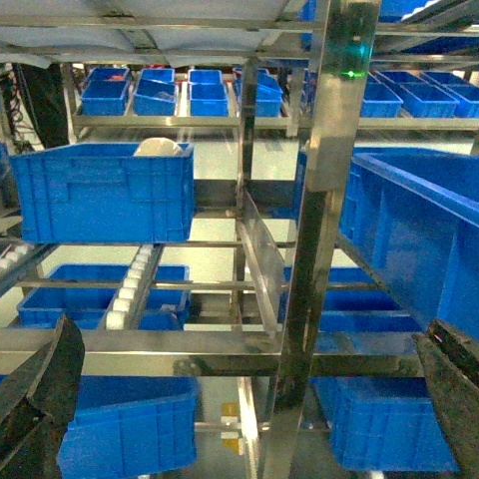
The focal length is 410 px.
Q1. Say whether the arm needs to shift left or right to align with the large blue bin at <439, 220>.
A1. The answer is right.

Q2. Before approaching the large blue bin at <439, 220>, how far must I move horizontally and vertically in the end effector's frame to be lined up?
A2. Move 235 mm right and 129 mm down.

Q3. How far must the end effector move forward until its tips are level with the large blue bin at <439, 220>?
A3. 324 mm forward.

